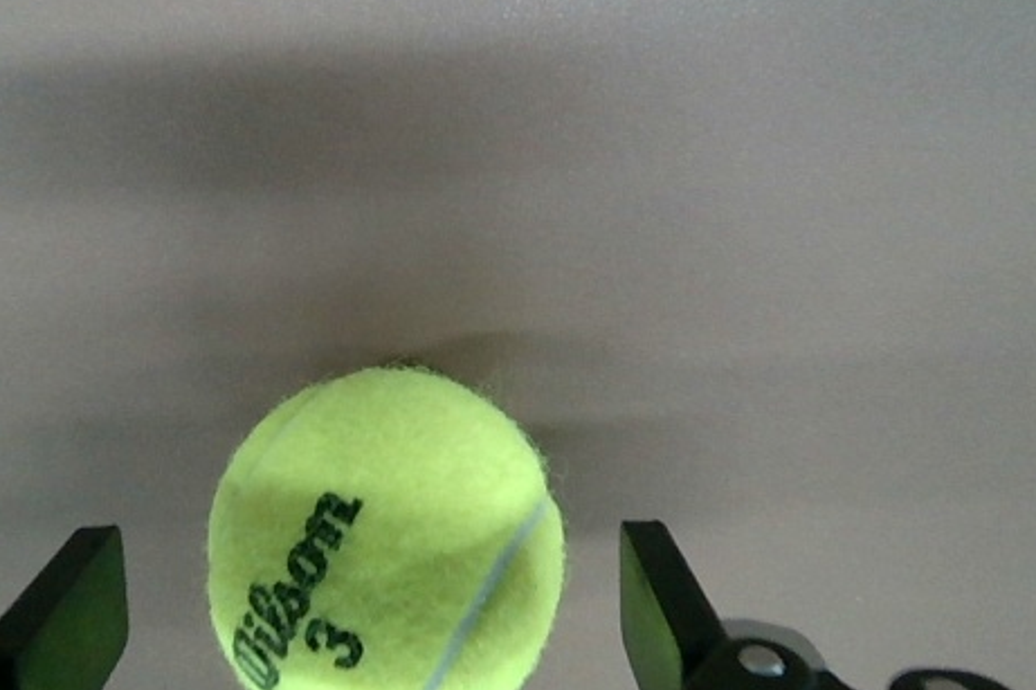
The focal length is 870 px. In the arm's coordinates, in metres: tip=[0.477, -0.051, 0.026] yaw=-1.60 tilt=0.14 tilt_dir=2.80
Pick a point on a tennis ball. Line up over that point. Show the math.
Tennis ball: pixel (387, 531)
Going straight down, the gripper lands at: (372, 542)
Offset right in the picture ≈ 0.006 m
Offset up in the picture ≈ 0.016 m
Picture right, in the arm's axes = (cos(yaw), sin(yaw)) = (cos(-1.60), sin(-1.60)) = (-0.029, -1.000)
Picture up, in the arm's axes = (-sin(yaw), cos(yaw)) = (1.000, -0.029)
Move = offset right × picture right + offset up × picture up = 0.006 × (-0.029, -1.000) + 0.016 × (1.000, -0.029) = (0.016, -0.006) m
Target = tip + move = (0.477, -0.051) + (0.016, -0.006) = (0.493, -0.057) m
Distance to move = √(0.016² + (-0.006)²) = 0.017 m
Lined up before moving (within 0.02 m)? 0.017 < 0.02, so yes
